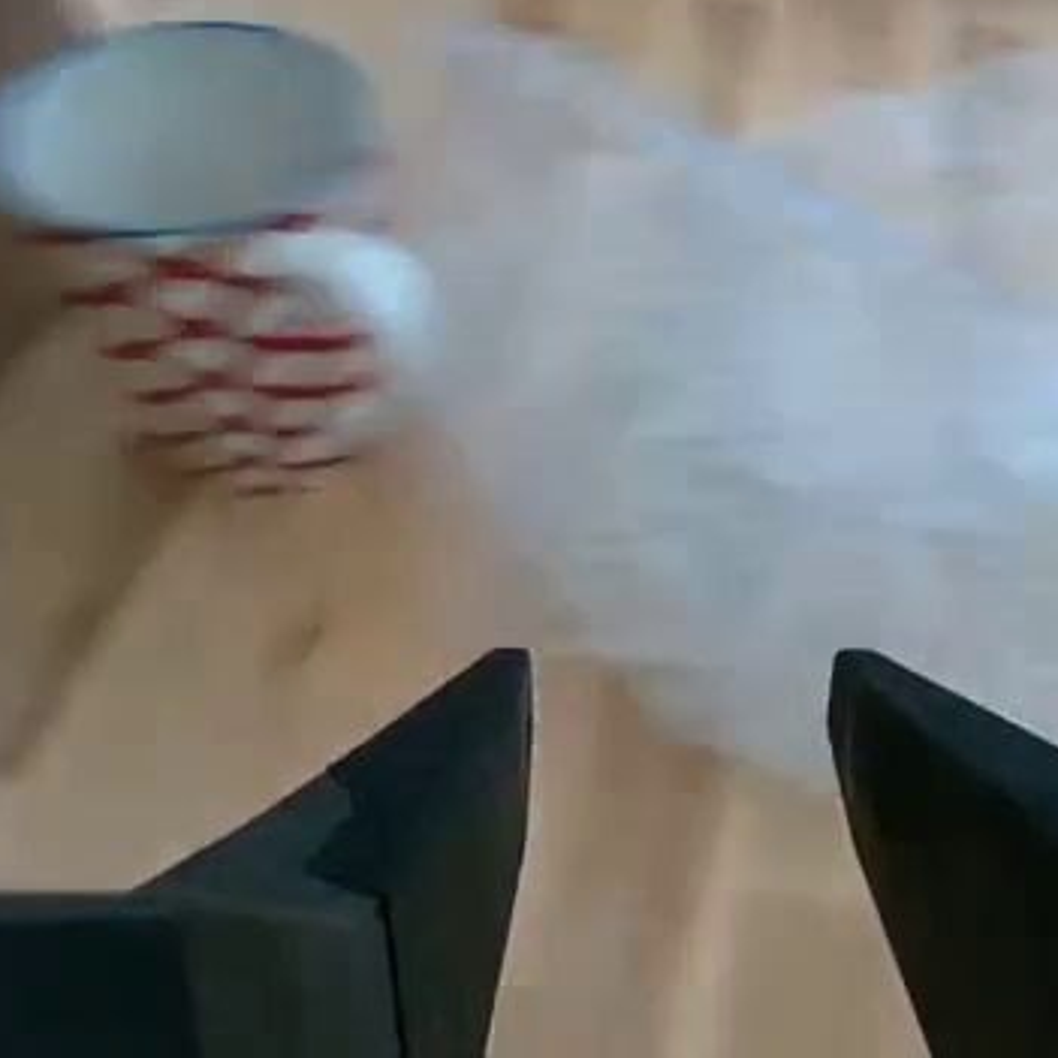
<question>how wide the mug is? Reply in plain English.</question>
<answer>To fit around the mug, the fingers should spread 75 millimeters.</answer>
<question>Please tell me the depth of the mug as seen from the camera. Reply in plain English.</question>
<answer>The camera sees the mug at a depth of 246 millimeters.</answer>
